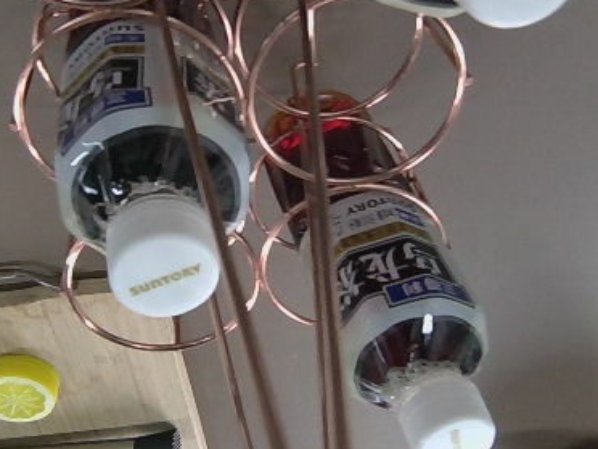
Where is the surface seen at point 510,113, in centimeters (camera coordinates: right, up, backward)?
(12.9, 6.8, -46.1)

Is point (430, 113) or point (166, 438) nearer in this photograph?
point (430, 113)

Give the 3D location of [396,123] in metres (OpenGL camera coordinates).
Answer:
(0.060, 0.062, -0.459)

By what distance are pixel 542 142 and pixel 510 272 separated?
11.7cm

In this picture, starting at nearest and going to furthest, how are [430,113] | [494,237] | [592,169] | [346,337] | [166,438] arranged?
1. [346,337]
2. [430,113]
3. [592,169]
4. [494,237]
5. [166,438]

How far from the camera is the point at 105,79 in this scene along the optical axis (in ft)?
0.940

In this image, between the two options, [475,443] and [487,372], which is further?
[487,372]

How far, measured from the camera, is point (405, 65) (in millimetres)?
424

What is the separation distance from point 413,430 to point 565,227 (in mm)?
290

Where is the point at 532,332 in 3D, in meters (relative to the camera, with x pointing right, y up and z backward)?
(0.185, -0.085, -0.603)

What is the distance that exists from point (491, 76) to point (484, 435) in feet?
0.762

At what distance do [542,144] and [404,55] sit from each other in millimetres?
116

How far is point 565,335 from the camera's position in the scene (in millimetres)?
607

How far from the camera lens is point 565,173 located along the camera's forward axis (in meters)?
0.495

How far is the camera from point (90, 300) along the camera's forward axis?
51.9cm

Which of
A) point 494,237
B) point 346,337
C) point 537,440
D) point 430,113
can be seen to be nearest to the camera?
point 346,337

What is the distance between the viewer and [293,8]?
0.403 m

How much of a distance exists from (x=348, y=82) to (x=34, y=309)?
270 millimetres

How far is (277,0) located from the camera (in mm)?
400

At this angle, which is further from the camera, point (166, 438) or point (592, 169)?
point (166, 438)

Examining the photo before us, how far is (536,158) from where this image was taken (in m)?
0.486

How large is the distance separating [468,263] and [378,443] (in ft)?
0.769

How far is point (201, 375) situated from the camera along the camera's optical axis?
2.007ft
